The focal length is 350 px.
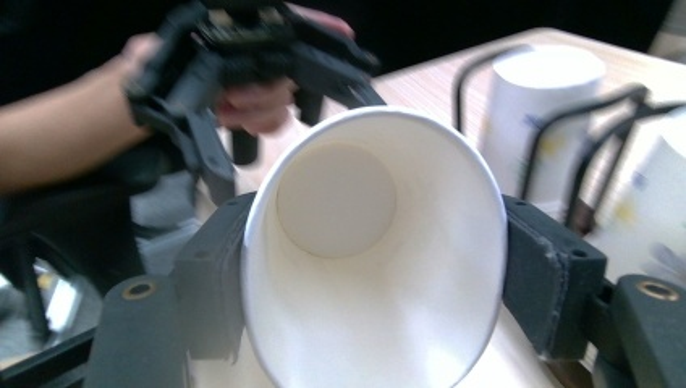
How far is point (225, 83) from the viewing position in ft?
0.62

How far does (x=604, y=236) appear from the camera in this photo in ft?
0.52

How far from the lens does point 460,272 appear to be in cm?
9.7

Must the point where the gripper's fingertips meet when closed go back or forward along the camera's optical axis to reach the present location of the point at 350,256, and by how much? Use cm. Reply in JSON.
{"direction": "forward", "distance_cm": 4.2}

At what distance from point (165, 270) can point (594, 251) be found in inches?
54.60

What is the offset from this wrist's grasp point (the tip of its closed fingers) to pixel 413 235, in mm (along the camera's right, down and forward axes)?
(17, 7, 17)

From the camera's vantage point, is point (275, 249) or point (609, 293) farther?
point (275, 249)

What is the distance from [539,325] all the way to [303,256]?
91 millimetres

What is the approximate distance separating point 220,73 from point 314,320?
0.461 ft

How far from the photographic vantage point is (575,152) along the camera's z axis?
0.20m

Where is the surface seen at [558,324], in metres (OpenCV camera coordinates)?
(0.044, 0.026, 0.071)

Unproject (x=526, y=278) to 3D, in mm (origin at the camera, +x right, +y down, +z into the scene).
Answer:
(42, 19, 80)

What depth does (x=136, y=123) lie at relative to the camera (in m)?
0.16

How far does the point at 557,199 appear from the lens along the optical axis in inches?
8.51

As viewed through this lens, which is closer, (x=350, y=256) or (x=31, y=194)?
(x=350, y=256)

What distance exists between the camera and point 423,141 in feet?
0.29

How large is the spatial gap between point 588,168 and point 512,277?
0.319 ft

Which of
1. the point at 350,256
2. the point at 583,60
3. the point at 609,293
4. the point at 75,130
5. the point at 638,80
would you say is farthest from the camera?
the point at 638,80

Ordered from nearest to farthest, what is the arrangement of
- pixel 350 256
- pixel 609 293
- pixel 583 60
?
pixel 609 293 < pixel 350 256 < pixel 583 60

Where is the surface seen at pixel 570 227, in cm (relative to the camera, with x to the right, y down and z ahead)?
(11.2, 1.6, 17.1)

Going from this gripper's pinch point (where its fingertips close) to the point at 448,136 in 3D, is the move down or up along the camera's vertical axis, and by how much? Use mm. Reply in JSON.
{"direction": "up", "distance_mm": 22}

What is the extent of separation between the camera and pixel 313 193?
0.14m

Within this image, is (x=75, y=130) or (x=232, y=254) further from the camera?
(x=75, y=130)

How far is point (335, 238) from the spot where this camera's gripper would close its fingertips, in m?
0.04

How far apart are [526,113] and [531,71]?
0.077 ft

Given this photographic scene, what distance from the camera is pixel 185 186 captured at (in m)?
1.62
